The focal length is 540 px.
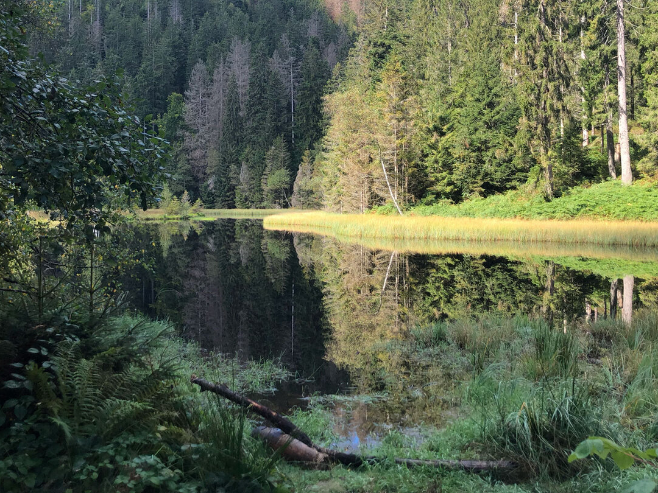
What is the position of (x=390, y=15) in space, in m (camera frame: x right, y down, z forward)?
(5.68, -21.34, 49.50)

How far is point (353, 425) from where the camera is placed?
4901 mm

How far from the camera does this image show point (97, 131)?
10.2 feet

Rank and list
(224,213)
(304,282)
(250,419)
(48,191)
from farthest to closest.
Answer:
(224,213) > (304,282) > (250,419) > (48,191)

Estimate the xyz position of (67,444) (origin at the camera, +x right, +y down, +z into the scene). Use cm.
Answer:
(-131, 100, 278)

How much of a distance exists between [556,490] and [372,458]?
3.87 feet

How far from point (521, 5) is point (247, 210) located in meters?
36.9

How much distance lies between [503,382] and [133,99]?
13.5 feet

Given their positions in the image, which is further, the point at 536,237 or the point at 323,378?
the point at 536,237

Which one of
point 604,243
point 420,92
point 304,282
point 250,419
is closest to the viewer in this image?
point 250,419

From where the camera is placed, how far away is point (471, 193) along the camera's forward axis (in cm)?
3390

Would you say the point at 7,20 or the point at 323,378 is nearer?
the point at 7,20

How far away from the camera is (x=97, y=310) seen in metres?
4.41

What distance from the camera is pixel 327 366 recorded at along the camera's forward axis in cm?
717

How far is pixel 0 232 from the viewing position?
13.8ft

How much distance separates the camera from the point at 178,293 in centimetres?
1304

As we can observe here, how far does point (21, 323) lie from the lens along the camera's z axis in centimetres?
337

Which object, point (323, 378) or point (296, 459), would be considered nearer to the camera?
point (296, 459)

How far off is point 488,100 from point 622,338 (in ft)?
95.5

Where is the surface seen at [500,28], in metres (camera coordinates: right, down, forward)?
(12.48, -15.87, 38.59)

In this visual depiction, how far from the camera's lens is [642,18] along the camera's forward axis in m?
32.7

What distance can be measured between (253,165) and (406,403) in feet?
204

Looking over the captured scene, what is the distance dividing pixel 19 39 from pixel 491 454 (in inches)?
159
